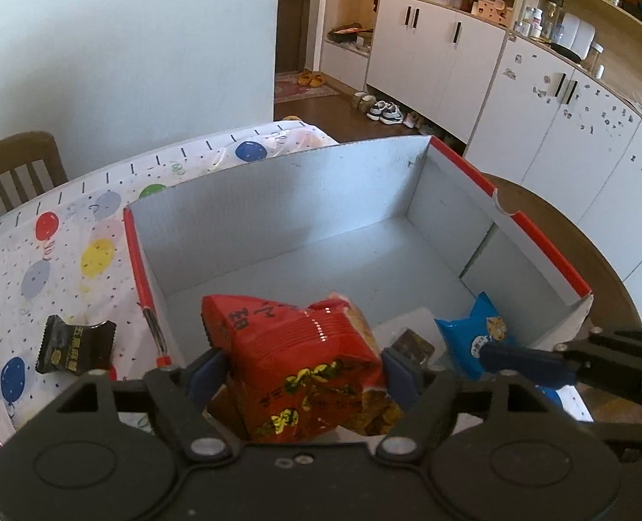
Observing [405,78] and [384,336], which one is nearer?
[384,336]

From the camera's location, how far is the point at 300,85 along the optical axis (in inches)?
98.17

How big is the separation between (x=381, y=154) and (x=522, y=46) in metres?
1.669

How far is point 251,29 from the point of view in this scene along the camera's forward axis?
0.877 meters

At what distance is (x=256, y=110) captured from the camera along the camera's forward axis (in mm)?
1142

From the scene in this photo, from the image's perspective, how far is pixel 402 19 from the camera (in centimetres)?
166.6

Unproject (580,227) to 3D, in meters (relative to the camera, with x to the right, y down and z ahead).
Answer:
(1.360, -0.194, 1.287)

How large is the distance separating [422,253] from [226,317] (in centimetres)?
24.1

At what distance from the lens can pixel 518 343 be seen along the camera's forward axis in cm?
25.4

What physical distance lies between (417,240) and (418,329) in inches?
4.30

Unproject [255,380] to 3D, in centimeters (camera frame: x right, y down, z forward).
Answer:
(-2.6, 4.9, 12.3)

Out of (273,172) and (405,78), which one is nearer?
(273,172)

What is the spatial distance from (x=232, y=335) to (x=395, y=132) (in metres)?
2.237

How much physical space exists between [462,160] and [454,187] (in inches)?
1.13

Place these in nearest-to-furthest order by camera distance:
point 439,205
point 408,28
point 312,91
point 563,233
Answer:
1. point 439,205
2. point 563,233
3. point 408,28
4. point 312,91

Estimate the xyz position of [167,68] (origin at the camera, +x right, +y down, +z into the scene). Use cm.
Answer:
(-47.8, -62.4, 82.0)

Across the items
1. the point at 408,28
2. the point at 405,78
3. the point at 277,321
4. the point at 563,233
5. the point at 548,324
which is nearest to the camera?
the point at 277,321

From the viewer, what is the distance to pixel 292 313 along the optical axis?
0.141 metres

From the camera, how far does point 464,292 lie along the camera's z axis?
0.304m

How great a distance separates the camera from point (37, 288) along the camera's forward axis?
0.246 metres

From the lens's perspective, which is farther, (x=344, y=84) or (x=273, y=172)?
(x=344, y=84)

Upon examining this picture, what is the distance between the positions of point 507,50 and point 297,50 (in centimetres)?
190.7

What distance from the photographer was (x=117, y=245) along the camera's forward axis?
295 millimetres
